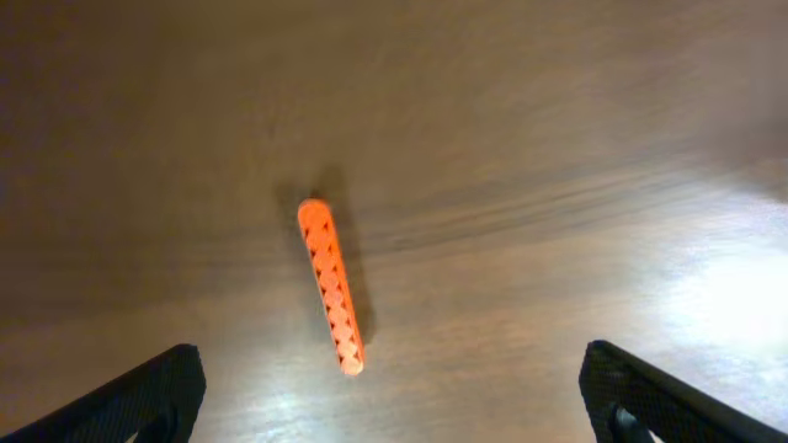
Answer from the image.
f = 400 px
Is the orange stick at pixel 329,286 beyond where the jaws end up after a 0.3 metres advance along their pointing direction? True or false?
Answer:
false
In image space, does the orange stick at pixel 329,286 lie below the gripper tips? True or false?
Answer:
false
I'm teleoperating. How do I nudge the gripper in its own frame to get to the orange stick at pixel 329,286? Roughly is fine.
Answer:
4 centimetres to the left, 7 centimetres down, 13 centimetres forward
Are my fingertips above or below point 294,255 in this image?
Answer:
below
